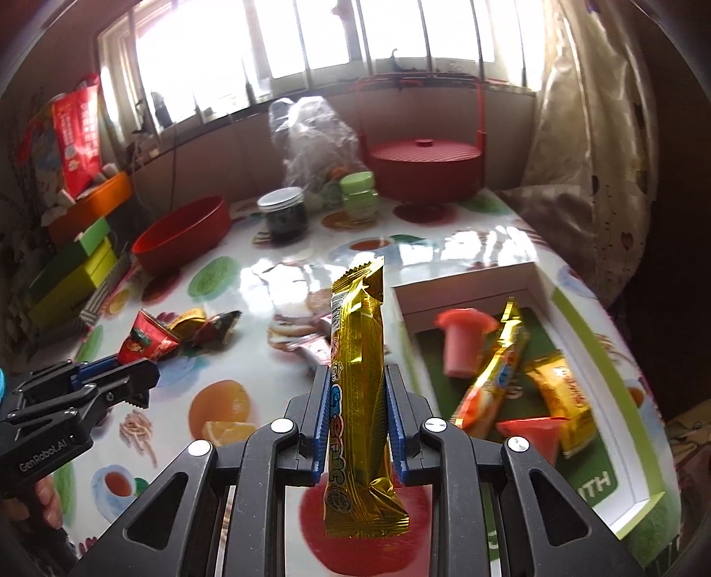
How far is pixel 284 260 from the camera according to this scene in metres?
0.354

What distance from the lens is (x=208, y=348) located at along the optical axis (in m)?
0.256

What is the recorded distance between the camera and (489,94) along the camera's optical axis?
465 millimetres

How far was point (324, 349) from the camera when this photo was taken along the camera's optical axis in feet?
0.687

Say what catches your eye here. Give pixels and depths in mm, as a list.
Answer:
- long gold snack bar (358, 391): 102 mm
- gold-and-orange packet (493, 373): 160 mm

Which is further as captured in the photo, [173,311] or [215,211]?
[215,211]

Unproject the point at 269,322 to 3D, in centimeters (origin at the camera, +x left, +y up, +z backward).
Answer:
(8.7, -2.1, -27.0)

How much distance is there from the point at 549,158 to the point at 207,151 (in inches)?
33.84

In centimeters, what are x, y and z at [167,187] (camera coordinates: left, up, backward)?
(49.9, 30.8, -55.9)

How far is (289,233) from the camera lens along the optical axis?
40.0 centimetres

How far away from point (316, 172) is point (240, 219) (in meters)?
0.187

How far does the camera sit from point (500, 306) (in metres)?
0.234

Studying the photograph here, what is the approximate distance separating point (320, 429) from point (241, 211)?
576 millimetres

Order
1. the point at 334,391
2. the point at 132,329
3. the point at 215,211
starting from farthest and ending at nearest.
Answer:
the point at 215,211
the point at 132,329
the point at 334,391

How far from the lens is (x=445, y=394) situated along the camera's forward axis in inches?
7.24

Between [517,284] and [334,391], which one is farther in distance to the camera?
[517,284]

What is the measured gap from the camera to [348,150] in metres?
0.421

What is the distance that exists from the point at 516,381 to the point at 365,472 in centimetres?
15.0
